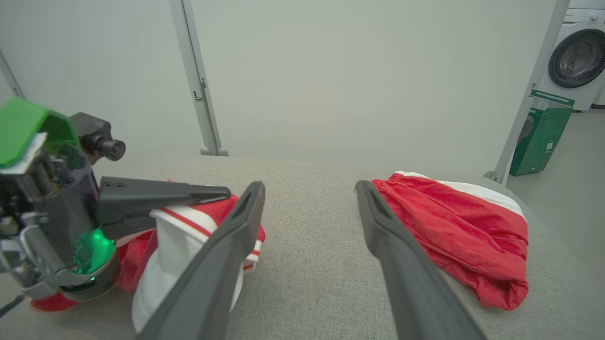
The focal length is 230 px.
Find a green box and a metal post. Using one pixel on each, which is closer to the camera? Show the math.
Green box: at (538, 134), depth ≈ 101.9 cm
Metal post: at (196, 80), depth ≈ 75.4 cm
Depths: 75.4 < 101.9
Answer: metal post
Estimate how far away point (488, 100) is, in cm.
57.6
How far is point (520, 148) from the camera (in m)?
1.074
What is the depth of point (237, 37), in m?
0.665
